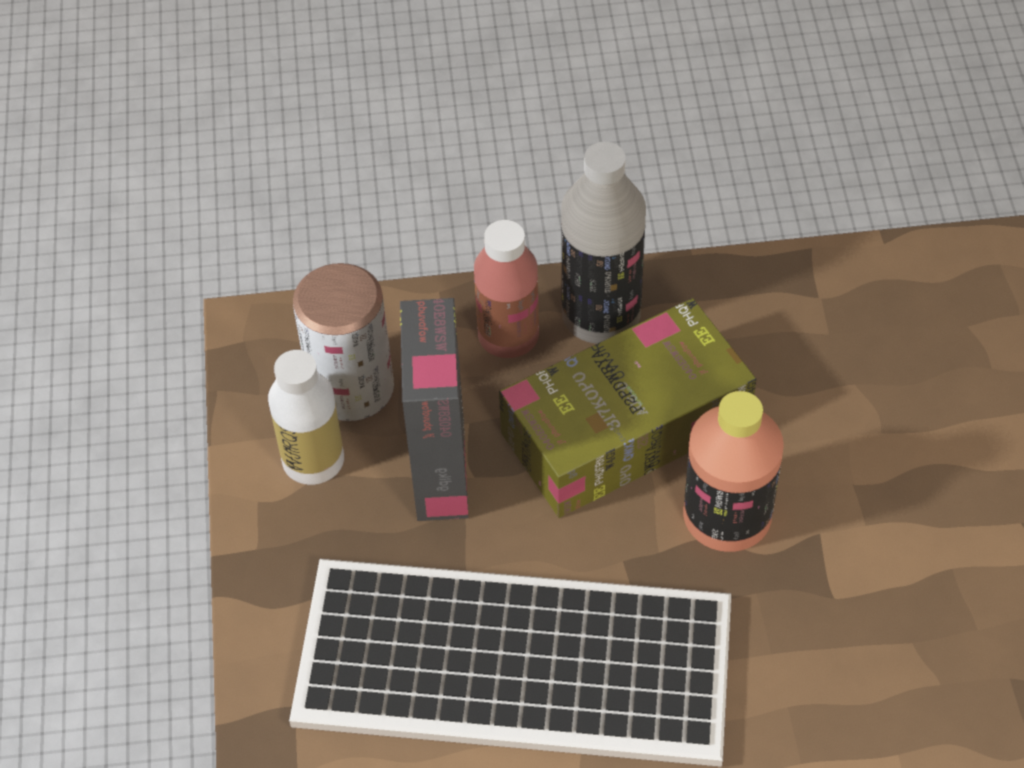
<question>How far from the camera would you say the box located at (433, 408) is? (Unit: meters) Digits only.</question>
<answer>1.36</answer>
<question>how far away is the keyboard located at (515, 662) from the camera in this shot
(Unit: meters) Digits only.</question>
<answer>1.39</answer>
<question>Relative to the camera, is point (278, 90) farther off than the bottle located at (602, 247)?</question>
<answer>yes</answer>
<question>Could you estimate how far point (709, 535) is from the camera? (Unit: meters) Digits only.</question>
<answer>1.45</answer>
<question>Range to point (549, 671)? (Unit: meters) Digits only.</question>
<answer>1.39</answer>
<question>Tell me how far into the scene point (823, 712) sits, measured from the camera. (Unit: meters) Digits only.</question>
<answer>1.39</answer>
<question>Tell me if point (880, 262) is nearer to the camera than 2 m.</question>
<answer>yes</answer>
